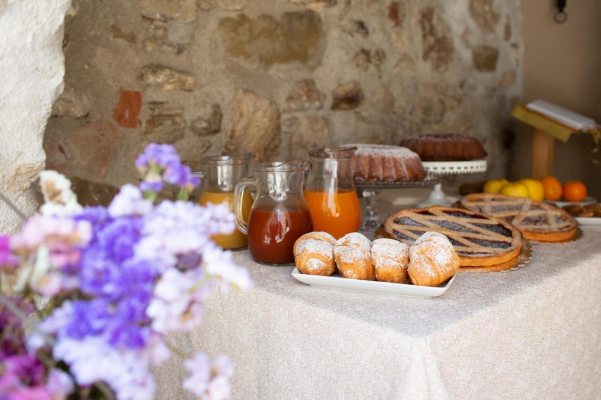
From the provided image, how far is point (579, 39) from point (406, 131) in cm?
106

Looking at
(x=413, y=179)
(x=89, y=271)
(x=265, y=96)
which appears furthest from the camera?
(x=265, y=96)

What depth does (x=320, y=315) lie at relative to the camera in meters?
0.76

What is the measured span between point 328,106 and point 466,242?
0.87 metres

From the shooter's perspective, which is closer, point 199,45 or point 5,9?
point 5,9

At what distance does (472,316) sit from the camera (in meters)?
0.74

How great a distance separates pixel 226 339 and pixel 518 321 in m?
0.48

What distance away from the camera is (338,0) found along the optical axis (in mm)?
1720

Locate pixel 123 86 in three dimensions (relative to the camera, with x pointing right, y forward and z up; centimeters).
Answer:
(-42, 126, 27)

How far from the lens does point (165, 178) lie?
415mm

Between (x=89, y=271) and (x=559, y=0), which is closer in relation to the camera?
(x=89, y=271)

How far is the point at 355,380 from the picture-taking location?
0.71m

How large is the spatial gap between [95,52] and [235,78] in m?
0.39

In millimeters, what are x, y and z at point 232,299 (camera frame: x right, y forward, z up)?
(-115, 888, -168)

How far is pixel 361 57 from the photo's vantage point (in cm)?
183

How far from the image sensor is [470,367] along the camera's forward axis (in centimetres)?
74

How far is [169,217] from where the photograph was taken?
36 cm

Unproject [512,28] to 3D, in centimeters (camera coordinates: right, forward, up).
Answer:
(102, 254, 82)

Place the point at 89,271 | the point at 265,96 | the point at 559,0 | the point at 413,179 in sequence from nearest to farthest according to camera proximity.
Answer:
the point at 89,271 < the point at 413,179 < the point at 265,96 < the point at 559,0

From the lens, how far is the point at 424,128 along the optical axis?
7.01ft

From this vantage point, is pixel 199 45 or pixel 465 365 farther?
pixel 199 45

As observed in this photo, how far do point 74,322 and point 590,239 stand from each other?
3.85ft

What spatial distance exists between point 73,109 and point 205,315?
583mm
